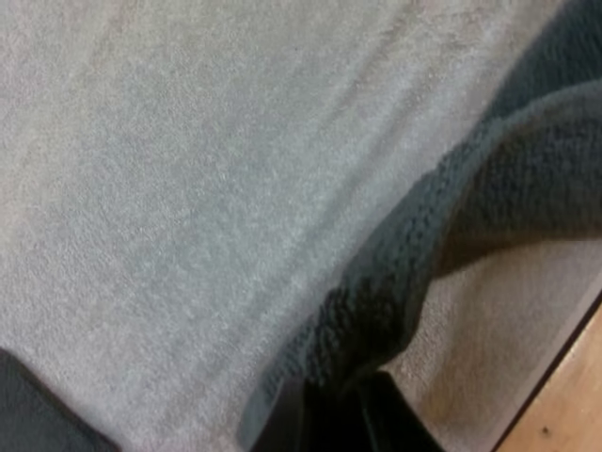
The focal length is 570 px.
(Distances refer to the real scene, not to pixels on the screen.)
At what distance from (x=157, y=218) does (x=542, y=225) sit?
10.24 inches

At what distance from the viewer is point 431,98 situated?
371 millimetres

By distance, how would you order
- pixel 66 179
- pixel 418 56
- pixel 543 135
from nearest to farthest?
pixel 543 135 → pixel 418 56 → pixel 66 179

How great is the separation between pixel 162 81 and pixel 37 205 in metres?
0.136

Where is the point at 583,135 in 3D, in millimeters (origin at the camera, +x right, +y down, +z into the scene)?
(131, -49, 280)

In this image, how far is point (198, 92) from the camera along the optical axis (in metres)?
0.410

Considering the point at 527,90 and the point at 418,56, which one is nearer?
the point at 527,90

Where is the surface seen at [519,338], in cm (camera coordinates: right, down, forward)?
(12.9, 6.4, 36.2)

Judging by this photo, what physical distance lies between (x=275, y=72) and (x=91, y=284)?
0.672ft

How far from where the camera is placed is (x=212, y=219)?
405 mm

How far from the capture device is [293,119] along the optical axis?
393mm

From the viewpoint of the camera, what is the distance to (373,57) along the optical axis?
14.97 inches

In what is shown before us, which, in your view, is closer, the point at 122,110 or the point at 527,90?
the point at 527,90

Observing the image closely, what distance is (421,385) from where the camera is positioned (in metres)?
0.372

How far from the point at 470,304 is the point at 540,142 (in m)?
0.123

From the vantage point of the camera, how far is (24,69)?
1.457ft

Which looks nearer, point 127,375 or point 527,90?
point 527,90

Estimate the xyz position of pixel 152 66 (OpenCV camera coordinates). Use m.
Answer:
(-0.117, -0.124, 0.419)

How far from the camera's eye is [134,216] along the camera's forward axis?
1.379 feet

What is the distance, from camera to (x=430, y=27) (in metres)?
0.372

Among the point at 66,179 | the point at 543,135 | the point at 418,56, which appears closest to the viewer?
the point at 543,135

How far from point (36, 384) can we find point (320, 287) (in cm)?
23.0

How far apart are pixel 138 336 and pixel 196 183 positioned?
0.389 ft
